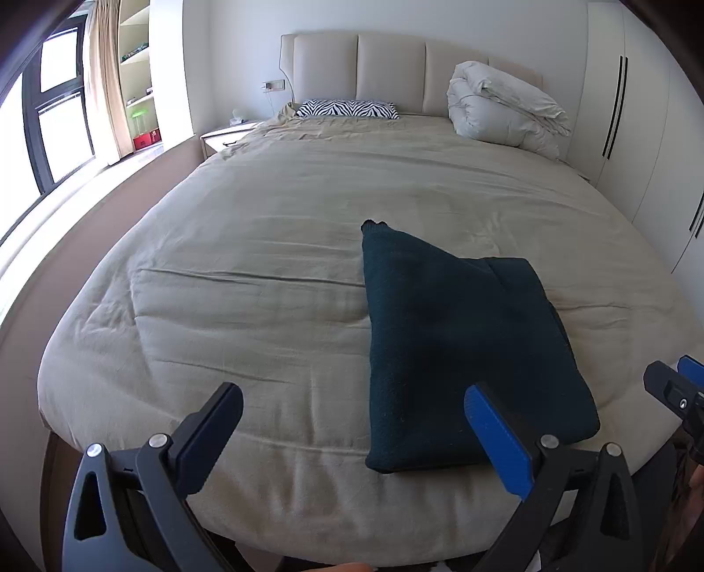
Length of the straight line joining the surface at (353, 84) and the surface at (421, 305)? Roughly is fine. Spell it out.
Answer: One thousand seven hundred eighty-two millimetres.
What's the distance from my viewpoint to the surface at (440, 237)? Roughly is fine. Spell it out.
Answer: Four hundred twenty-four millimetres.
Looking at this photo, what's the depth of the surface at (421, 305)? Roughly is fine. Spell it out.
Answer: Two hundred sixty millimetres.
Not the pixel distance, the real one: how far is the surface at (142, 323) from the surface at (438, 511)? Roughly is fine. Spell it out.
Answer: Three hundred ninety-two millimetres.
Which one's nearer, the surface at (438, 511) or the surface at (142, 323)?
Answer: The surface at (438, 511).
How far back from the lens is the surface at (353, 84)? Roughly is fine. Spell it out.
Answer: One thousand three hundred seventeen millimetres.
